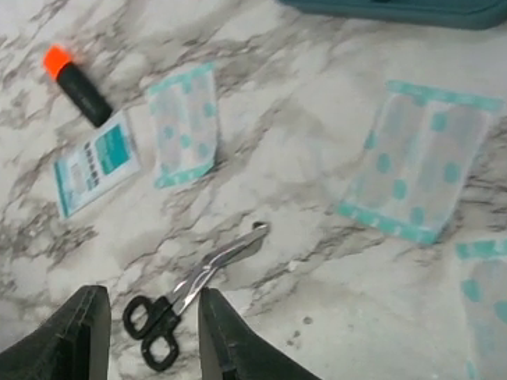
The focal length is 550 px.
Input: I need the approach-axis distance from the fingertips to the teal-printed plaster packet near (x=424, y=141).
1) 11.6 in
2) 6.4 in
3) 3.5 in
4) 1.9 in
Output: 2
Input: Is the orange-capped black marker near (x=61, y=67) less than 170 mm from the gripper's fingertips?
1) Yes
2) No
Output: 2
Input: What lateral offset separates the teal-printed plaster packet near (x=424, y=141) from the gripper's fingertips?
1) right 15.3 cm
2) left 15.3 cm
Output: 1
